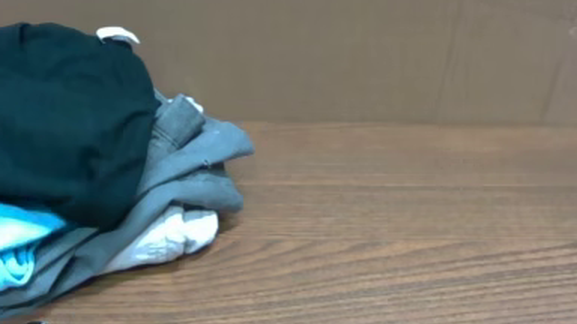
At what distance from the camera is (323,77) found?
0.596 m

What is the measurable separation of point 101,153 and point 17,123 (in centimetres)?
5.5

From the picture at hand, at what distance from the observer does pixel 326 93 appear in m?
0.608

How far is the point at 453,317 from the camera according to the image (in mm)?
333

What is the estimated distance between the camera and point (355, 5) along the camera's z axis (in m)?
0.553

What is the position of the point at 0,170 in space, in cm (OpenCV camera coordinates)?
(-17.3, 0.5, 29.3)

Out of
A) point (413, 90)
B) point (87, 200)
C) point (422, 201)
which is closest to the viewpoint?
point (87, 200)

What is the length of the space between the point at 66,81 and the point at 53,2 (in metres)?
0.220

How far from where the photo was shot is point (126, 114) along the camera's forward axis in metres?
0.352

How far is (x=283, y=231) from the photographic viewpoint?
412 millimetres

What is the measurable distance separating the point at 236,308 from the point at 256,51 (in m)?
0.336

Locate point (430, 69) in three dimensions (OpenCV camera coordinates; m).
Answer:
(0.173, -0.112, 0.596)

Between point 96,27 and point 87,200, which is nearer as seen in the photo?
point 87,200

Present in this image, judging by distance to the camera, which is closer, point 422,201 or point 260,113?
point 422,201

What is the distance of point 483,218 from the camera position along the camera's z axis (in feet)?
1.455

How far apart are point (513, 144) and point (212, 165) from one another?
38.0 cm

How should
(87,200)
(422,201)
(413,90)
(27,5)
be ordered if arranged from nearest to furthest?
1. (87,200)
2. (422,201)
3. (27,5)
4. (413,90)

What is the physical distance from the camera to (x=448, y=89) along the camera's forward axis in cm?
61.1

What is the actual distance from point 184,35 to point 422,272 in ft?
1.222

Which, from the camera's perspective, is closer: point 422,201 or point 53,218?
point 53,218

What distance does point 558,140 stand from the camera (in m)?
0.602

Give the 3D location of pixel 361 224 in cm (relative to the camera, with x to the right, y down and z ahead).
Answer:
(6.4, 5.5, 42.6)

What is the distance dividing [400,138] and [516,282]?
0.830 feet
